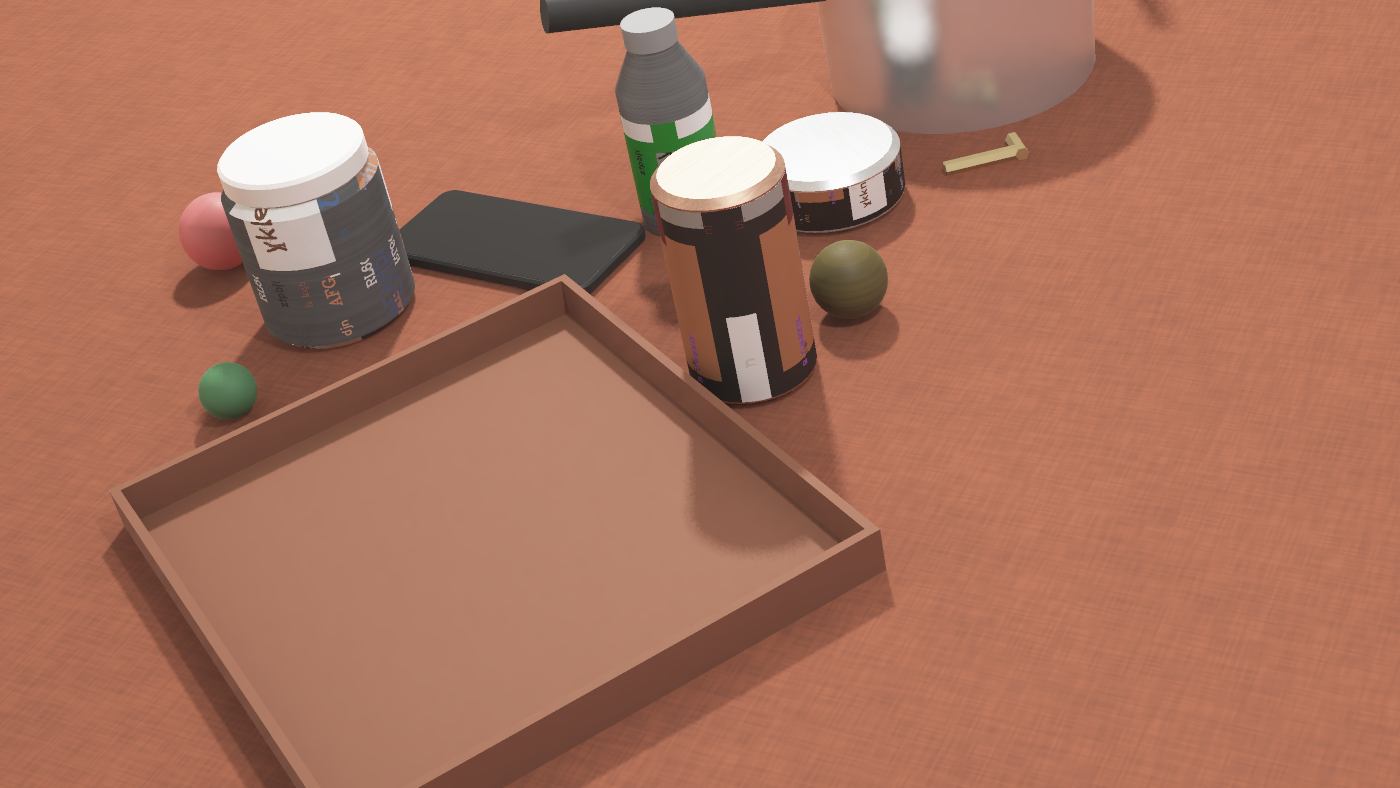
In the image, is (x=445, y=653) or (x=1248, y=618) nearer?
(x=1248, y=618)

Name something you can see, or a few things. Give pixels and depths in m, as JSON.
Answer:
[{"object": "can", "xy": [735, 268], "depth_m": 0.964}, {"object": "tray", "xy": [487, 548], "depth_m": 0.955}]

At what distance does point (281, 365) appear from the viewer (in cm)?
112.1

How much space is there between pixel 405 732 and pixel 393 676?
0.122 ft

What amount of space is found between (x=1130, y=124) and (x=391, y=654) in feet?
1.792

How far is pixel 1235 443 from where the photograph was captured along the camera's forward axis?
929 mm

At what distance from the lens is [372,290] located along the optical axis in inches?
43.74

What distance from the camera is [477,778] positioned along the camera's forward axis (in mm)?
822

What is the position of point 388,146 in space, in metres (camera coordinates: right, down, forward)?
(-0.202, -0.161, 1.311)

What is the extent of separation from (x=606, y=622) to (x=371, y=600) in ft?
0.388

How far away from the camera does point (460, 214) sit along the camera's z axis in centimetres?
120.6

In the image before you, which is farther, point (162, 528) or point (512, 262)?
point (512, 262)

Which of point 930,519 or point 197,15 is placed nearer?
point 930,519

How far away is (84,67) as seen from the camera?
149.6cm

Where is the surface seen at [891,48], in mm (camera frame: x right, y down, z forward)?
(112, -202, 1178)

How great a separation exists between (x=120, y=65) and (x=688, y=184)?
69.1 cm

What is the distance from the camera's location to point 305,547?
0.980m

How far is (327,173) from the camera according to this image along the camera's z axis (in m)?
1.069
